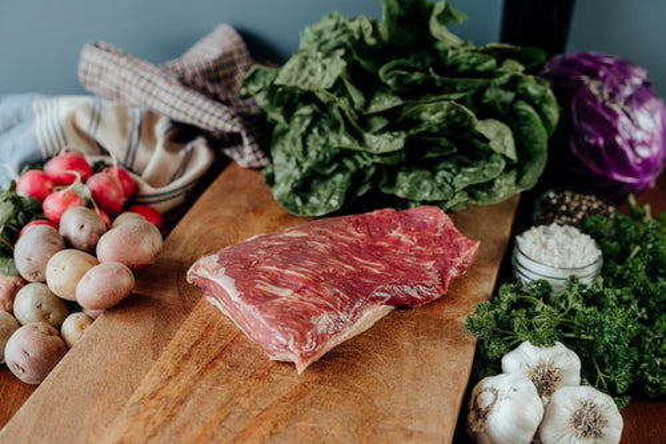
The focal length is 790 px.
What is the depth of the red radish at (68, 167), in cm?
76.9
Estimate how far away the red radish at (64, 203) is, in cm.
72.1
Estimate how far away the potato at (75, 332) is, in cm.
65.7
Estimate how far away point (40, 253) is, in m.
0.673
